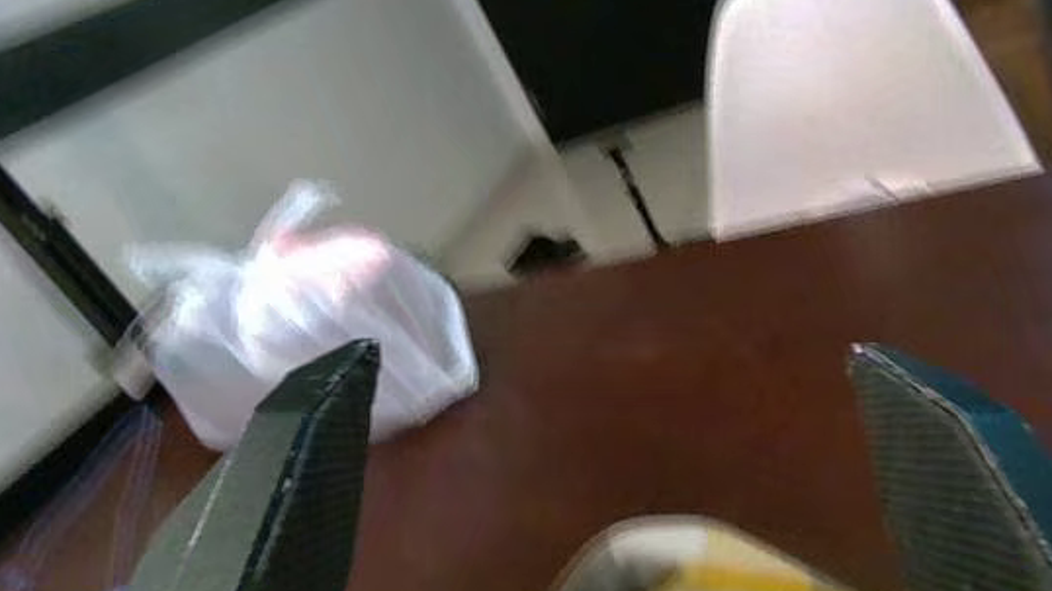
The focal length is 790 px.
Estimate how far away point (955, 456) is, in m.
0.083
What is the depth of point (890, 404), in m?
0.099
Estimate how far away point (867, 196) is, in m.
0.987
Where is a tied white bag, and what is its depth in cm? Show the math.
Pixel: (259, 312)
Edges: (160, 382), (434, 273)
Size in the image = √((434 − 160)² + (382 − 273)²) = 295 px
Physical size ≈ 20.1 cm
Depth = focal length × physical size ÷ size in the image = 790 × 20.1 ÷ 295 = 53.8 cm
